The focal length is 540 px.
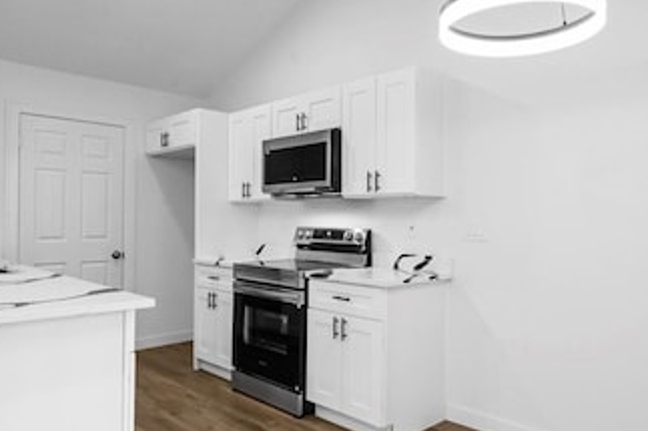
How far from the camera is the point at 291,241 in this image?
4.67 m

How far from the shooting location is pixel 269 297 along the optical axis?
149 inches

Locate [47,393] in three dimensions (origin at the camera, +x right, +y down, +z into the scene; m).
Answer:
(-0.98, 0.64, 1.99)

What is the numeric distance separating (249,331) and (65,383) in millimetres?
2002

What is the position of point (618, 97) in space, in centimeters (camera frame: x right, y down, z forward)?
(155, -62, 274)

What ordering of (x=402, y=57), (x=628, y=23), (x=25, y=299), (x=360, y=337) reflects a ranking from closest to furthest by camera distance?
(x=25, y=299) → (x=628, y=23) → (x=360, y=337) → (x=402, y=57)

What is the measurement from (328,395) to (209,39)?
3297 mm

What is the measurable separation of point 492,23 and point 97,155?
3.75 meters

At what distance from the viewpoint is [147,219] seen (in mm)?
5503

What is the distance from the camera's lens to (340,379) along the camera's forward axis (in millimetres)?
3303

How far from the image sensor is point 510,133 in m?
3.20

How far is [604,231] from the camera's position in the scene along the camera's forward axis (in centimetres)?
278

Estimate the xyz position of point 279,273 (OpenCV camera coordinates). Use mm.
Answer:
(-287, 397, 3689)

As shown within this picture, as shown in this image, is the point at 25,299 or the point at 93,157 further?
the point at 93,157

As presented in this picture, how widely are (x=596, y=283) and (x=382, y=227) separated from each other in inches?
61.0

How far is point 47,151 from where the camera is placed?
493cm

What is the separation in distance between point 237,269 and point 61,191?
81.2 inches

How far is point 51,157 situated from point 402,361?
3.65 metres

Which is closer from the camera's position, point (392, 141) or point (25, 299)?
point (25, 299)

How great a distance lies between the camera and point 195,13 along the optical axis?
4.58 meters

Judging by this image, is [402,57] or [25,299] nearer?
[25,299]

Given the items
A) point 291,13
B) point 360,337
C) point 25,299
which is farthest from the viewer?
point 291,13

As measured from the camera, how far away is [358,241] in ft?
13.1
